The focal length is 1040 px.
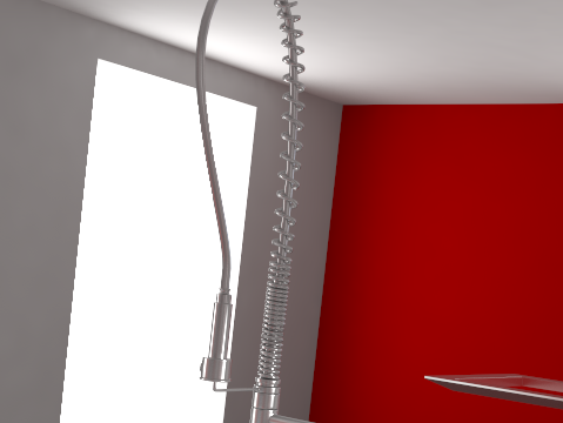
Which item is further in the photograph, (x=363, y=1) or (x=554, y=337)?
(x=554, y=337)

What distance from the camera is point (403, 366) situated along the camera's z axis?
6968 millimetres

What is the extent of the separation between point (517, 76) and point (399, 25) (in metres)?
1.10

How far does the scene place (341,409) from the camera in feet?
23.8

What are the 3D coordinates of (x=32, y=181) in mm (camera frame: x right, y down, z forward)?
(-1274, -146, 5577)

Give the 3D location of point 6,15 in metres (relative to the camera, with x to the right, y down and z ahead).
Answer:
(-1.35, -0.96, 5.44)

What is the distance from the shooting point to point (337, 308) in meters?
7.38

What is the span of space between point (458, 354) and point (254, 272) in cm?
145

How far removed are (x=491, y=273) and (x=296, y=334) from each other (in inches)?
58.5

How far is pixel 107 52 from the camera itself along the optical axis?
19.4 ft

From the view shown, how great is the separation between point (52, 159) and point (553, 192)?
2984 mm

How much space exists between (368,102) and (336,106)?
27 cm

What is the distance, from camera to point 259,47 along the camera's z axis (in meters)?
6.01

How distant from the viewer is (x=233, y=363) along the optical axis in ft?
22.3

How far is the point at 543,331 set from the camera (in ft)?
20.8

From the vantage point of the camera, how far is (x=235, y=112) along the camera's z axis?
6980 mm

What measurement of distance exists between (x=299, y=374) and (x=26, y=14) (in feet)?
10.2

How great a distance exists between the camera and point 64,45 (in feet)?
18.7

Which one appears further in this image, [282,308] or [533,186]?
[533,186]

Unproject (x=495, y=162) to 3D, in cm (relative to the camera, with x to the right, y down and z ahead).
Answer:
(138, -32, 671)

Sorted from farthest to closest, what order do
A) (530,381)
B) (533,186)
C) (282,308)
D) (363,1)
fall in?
(533,186) → (363,1) → (530,381) → (282,308)

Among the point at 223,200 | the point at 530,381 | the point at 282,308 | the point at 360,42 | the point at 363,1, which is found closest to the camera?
the point at 282,308

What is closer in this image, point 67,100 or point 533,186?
point 67,100
